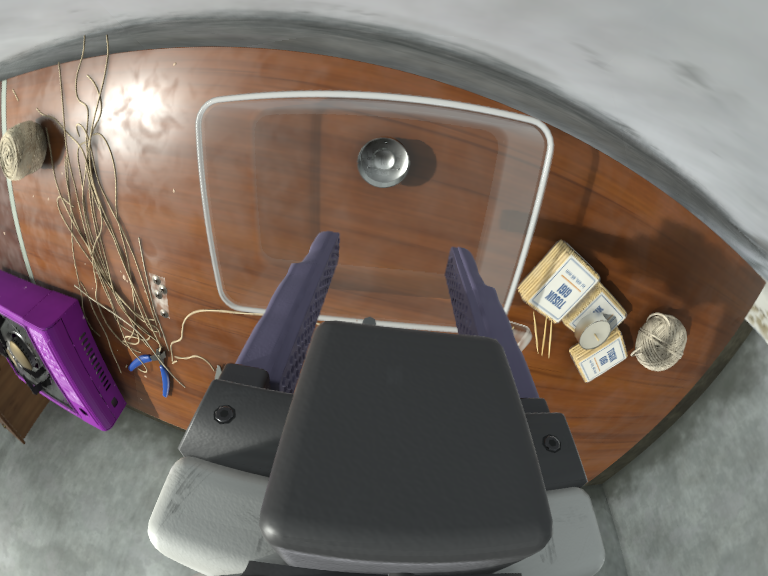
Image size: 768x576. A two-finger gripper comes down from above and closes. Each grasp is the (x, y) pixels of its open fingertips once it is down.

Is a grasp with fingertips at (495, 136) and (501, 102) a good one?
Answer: No

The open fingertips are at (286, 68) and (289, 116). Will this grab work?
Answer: No

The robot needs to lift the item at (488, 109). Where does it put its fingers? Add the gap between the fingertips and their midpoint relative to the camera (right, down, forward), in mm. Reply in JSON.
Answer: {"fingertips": [[372, 116], [375, 76]], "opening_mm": 28, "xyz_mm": [-7, -124, 186]}

